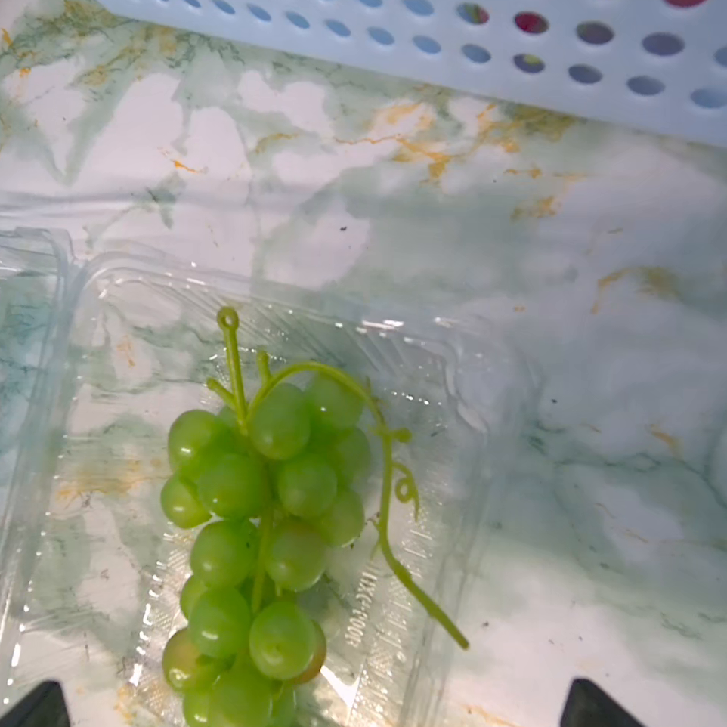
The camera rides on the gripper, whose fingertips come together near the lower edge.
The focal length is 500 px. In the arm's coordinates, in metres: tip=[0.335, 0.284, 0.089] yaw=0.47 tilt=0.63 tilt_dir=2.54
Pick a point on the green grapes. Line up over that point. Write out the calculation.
Green grapes: pixel (254, 573)
Spot straight below the gripper: (379, 603)
Gap right in the picture ≈ -0.032 m
Gap up in the picture ≈ 0.013 m
Picture right, in the arm's axes = (cos(yaw), sin(yaw)) = (cos(0.47), sin(0.47)) = (0.892, 0.453)
Picture up, in the arm's axes = (-sin(yaw), cos(yaw)) = (-0.453, 0.892)
Move = gap right × picture right + gap up × picture up = -0.032 × (0.892, 0.453) + 0.013 × (-0.453, 0.892) = (-0.034, -0.003) m
New position = tip + move = (0.335, 0.284) + (-0.034, -0.003) = (0.301, 0.281) m
Length of the move = √((-0.034)² + (-0.003)²) = 0.034 m
Already lined up (within 0.02 m)? 0.034 ≥ 0.02, so no
